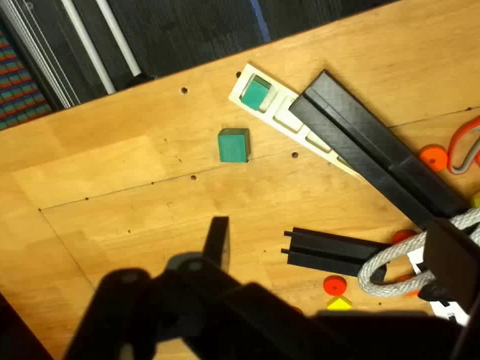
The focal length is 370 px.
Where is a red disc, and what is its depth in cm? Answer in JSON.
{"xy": [335, 284], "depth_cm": 59.7}
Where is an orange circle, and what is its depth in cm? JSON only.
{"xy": [432, 154], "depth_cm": 47.6}
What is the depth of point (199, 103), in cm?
50.7
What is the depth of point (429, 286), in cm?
51.6
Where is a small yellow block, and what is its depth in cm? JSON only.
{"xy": [339, 303], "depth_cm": 61.6}
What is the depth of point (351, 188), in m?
0.524
